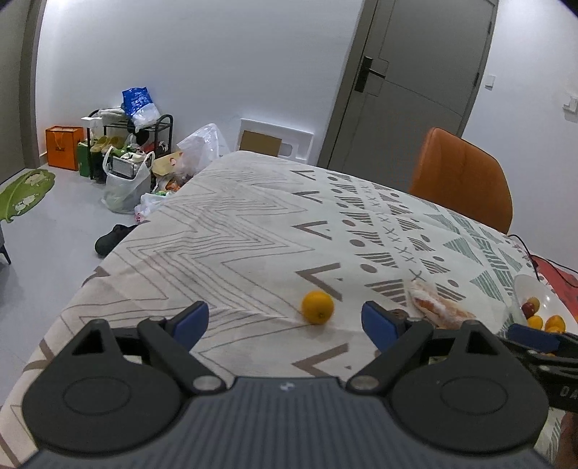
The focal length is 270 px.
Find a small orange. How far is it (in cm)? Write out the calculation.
Pixel: (318, 307)
Edge pixels: (309, 323), (325, 292)
Apparent span = sqrt((325 - 309)^2 + (323 - 292)^2) = 35 px
Physical span ≈ 2.7 cm
Depth = focal length * physical span / apparent span = 270 * 2.7 / 35 = 20.8 cm
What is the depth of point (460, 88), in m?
1.264
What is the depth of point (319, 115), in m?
1.501
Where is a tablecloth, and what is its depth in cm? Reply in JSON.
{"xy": [230, 238], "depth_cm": 25.4}
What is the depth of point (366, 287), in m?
0.238
